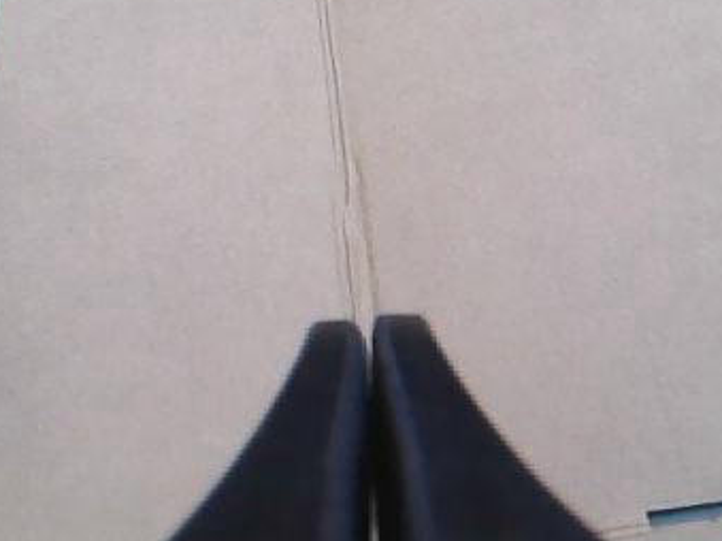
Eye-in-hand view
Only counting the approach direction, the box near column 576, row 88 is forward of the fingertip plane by 18 centimetres.
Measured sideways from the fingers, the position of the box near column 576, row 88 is 6 centimetres right.
